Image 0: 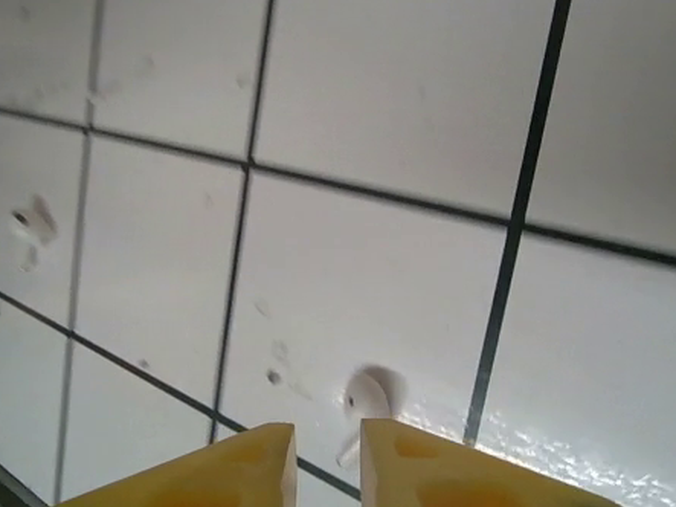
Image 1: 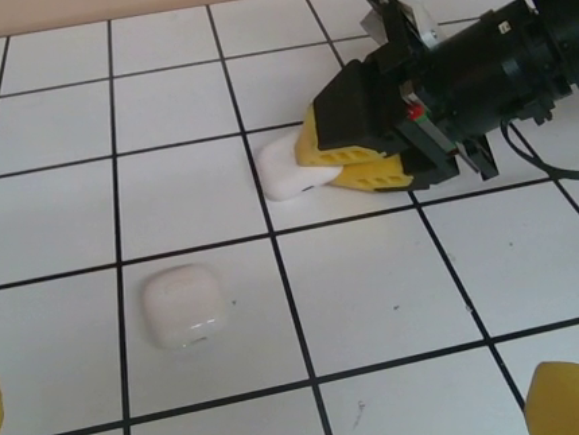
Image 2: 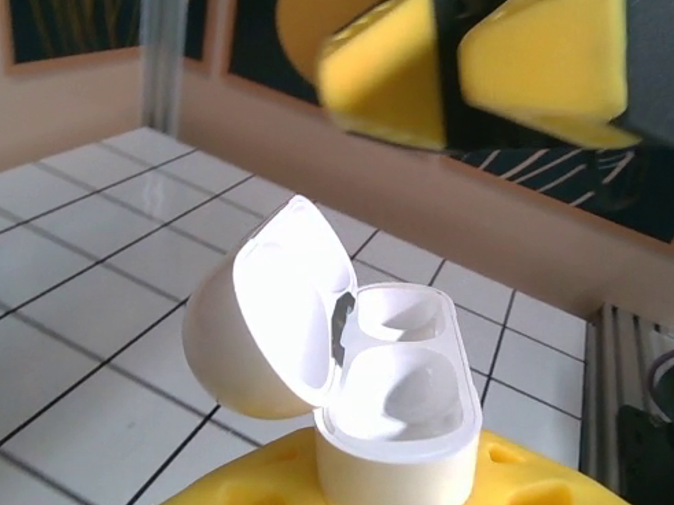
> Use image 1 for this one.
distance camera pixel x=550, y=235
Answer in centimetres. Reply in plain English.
I'd estimate 34.7 centimetres.
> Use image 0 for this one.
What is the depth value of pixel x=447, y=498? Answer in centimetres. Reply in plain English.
I'd estimate 7.1 centimetres.
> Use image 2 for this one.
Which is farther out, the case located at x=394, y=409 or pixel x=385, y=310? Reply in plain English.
Pixel x=385, y=310 is deeper.
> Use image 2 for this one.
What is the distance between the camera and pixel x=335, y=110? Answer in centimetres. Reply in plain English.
The depth is 17.2 centimetres.
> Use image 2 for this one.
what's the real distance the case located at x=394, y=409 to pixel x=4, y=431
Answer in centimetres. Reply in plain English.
Looks like 40.9 centimetres.
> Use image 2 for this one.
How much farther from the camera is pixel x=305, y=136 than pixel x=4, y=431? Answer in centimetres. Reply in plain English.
Pixel x=305, y=136 sits 42.4 centimetres further back.
